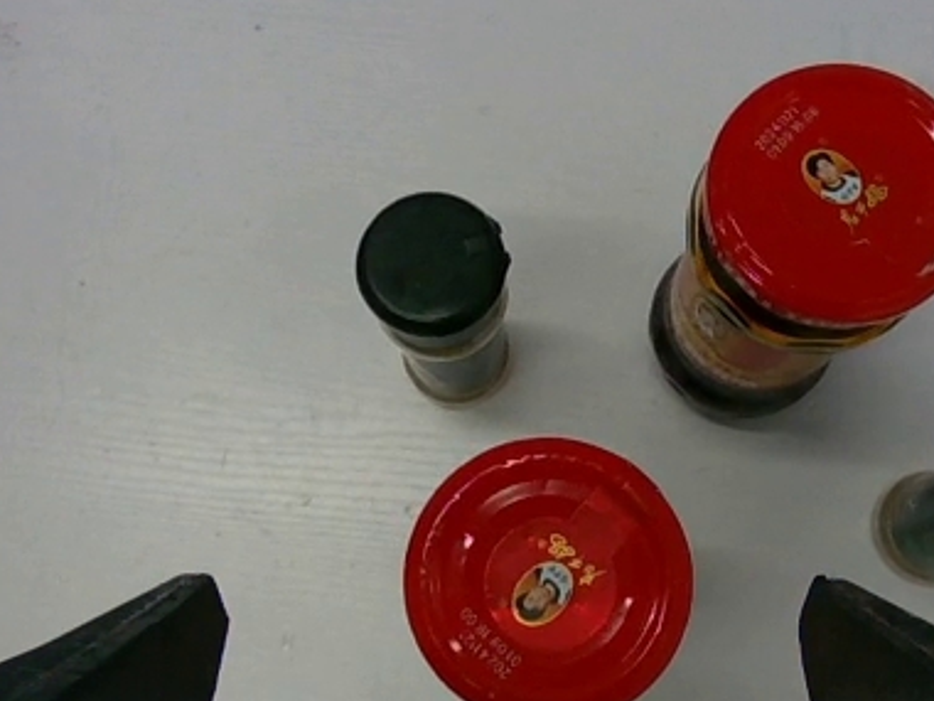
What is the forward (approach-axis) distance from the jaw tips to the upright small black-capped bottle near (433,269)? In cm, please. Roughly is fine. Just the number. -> 13
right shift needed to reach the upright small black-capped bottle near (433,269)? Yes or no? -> no
